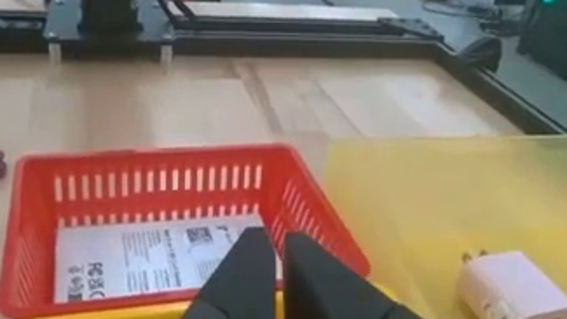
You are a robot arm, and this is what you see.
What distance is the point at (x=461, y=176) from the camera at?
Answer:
Estimated at 36 centimeters.
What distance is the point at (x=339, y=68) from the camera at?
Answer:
Estimated at 62 centimeters.
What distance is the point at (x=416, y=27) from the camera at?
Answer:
Estimated at 72 centimeters.
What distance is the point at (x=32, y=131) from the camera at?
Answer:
Estimated at 42 centimeters.
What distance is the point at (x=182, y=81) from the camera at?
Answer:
Estimated at 54 centimeters.
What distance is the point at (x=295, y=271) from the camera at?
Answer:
Estimated at 9 centimeters.
